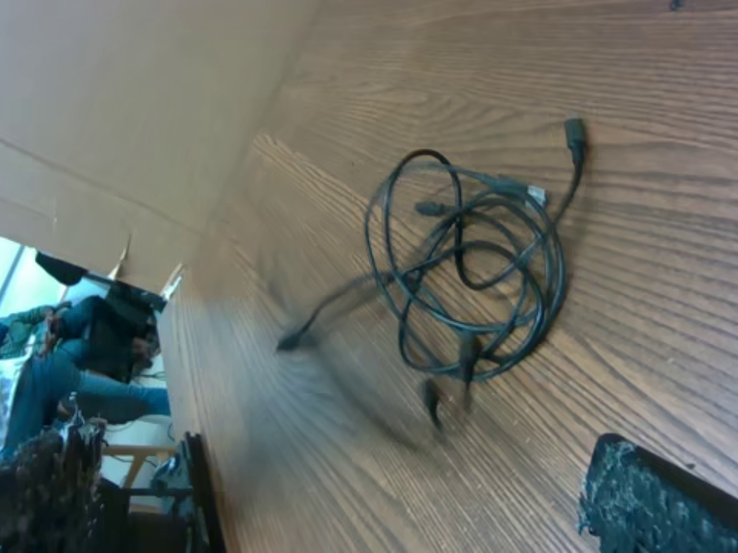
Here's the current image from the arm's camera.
Measured from the camera, the point at 20,317 is 3.46 metres away.
Along the optical axis, the point at 83,62 lies beyond the point at 176,480 by 0.19 metres.
Judging by eye, the point at 8,403 is 1.57 metres from the camera.
The straight-line distance between the point at 354,360 and the point at 20,317 is 3.92 metres.
In the comparison between the point at 354,360 and the point at 551,410, the closer to the camera is the point at 551,410.
As the crow flies, the point at 83,62 to the point at 8,403 is 1.33 metres.
The photo places the point at 669,523 at a depth of 0.07 metres.
